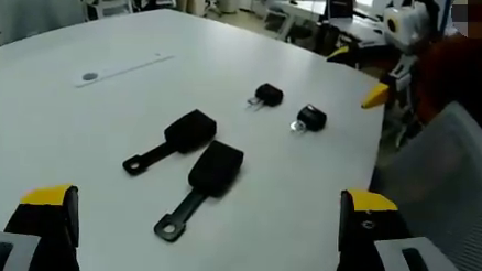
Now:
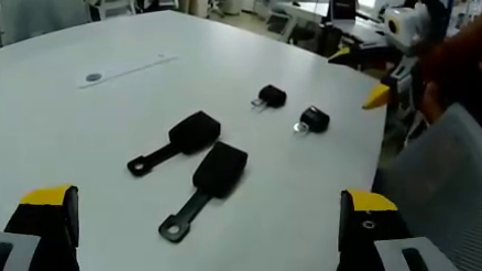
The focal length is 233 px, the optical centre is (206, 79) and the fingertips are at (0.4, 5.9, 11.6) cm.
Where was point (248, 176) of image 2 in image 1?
[244, 175]
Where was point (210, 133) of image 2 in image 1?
[206, 132]
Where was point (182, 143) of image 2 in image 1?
[177, 142]
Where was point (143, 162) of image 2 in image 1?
[139, 161]
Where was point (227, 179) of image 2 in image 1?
[223, 177]
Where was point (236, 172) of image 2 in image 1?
[232, 171]
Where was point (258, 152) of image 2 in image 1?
[254, 151]
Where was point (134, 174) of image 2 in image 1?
[130, 173]
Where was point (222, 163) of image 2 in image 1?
[218, 162]
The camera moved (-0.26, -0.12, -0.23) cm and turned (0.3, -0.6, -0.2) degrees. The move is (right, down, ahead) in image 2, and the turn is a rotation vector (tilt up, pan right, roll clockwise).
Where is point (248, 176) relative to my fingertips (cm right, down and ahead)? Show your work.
Match in image 1: (244, 175)
Lens distortion: small
Corrected for the turn = (244, 175) rotated by (-0.3, 0.6, 0.2) degrees = (246, 177)
Parallax in x = 246 − 248 = -2 px, too small to triangulate
Depth ≈ 30.5 cm
Right of the camera ≈ 5.9 cm
Down from the camera ≈ 13.7 cm
From the fingertips = (right, down, depth) − fingertips = (5.9, 13.7, 30.5) − (0.4, 5.9, 11.6) = (5.5, 7.8, 18.9) cm
Between the fingers? no
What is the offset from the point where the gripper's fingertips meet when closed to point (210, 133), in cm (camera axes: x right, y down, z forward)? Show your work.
Match in image 1: (206, 132)
Lens distortion: small
Corrected for the turn = (206, 132) rotated by (-0.3, 0.6, 0.2) degrees = (208, 133)
Parallax in x = 208 − 210 = -2 px, too small to triangulate
Depth ≈ 35.5 cm
Right of the camera ≈ 0.7 cm
Down from the camera ≈ 8.4 cm
From the fingertips = (right, down, depth) − fingertips = (0.7, 8.4, 35.5) − (0.4, 5.9, 11.6) = (0.3, 2.5, 23.9) cm
Between the fingers? no
